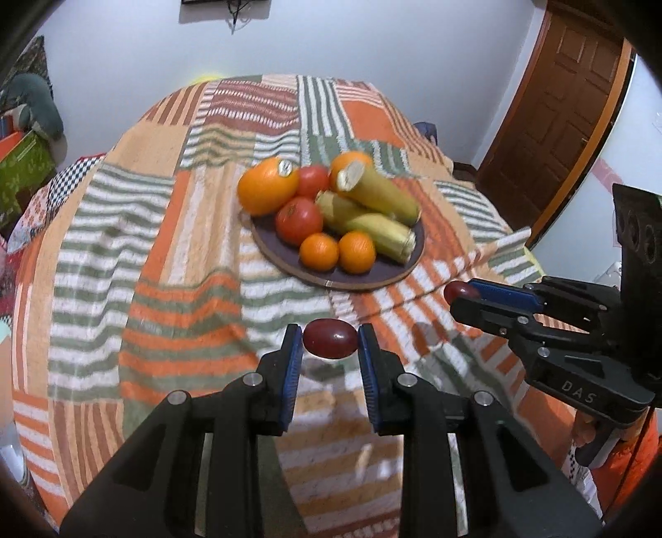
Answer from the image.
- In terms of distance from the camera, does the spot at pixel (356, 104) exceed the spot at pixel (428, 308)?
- yes
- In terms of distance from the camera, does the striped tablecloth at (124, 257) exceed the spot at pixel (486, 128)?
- no
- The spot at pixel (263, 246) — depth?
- roughly 231 mm
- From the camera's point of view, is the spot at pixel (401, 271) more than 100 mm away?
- yes
